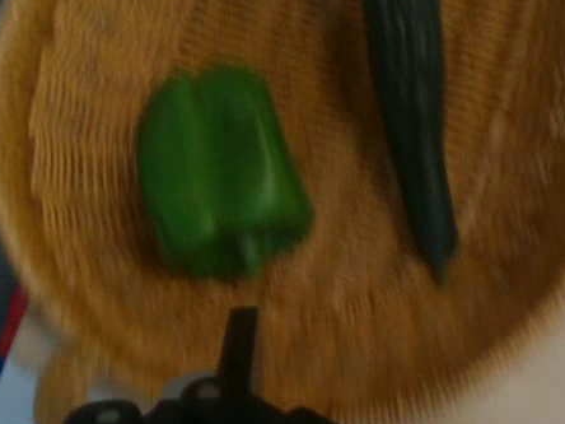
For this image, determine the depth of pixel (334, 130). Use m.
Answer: 0.364 m
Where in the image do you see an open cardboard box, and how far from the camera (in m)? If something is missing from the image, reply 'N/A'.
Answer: N/A
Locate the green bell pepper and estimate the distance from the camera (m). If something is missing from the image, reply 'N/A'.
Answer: (218, 186), 0.318 m
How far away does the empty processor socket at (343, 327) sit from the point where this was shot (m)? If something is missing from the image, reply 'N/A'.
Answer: N/A
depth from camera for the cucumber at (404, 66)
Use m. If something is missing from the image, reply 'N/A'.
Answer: 0.325 m
